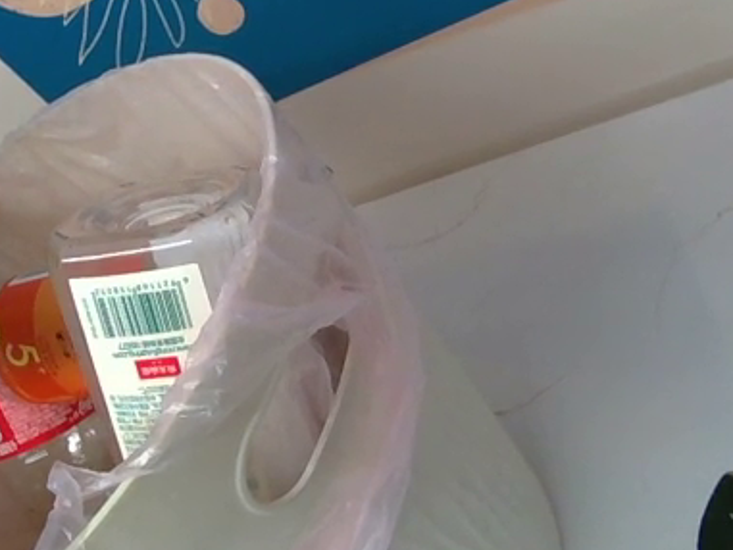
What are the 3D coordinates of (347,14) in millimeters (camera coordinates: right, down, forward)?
(-14, -188, 534)

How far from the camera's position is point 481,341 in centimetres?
52.6

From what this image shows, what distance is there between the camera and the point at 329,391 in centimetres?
23.5

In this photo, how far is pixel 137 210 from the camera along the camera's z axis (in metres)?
0.212

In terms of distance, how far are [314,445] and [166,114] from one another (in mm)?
175

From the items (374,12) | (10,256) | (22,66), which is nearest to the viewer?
(10,256)

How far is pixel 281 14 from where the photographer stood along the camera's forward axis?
53.8 centimetres

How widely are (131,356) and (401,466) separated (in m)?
0.088

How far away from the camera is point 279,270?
20.1 cm

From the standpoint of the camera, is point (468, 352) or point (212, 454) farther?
point (468, 352)

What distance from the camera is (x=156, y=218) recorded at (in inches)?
8.05

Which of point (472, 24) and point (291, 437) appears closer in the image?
point (291, 437)

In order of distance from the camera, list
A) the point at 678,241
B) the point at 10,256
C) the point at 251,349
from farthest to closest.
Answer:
the point at 678,241
the point at 10,256
the point at 251,349

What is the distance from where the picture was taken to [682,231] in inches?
19.43

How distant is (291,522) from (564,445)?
275 millimetres

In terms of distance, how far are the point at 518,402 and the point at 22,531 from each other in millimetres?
292

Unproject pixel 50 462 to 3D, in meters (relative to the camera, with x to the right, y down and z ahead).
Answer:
(-0.150, 0.089, 0.355)

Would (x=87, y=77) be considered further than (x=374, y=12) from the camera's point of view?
Yes

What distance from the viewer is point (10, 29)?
1.848 feet

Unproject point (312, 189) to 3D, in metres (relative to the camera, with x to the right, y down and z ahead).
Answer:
(-0.017, -0.026, 0.231)

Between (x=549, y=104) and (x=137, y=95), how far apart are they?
1.159ft

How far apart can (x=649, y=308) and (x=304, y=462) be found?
0.315 metres

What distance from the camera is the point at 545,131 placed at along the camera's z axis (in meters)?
0.604
